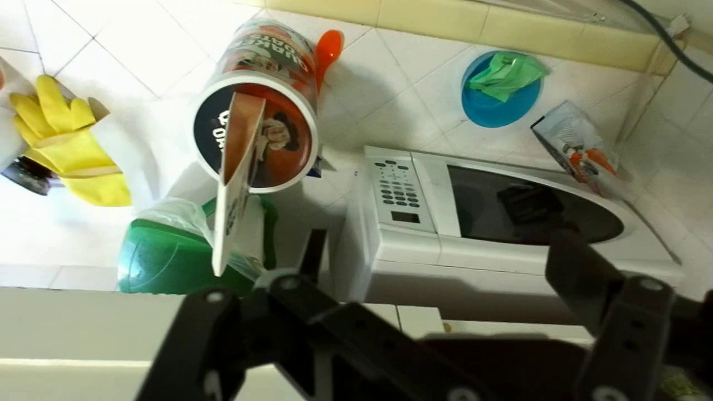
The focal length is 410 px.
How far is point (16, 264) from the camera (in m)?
0.777
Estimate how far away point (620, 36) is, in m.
0.623
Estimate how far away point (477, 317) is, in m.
0.589
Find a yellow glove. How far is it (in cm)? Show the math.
Location: (53, 124)
Endpoints: (36, 91), (93, 204)
Apparent span = sqrt((93 - 36)**2 + (204 - 91)**2) = 127 px
Real span ~ 18.8 cm
Depth = focal length * real span / apparent span = 410 * 18.8 / 127 = 60.7 cm
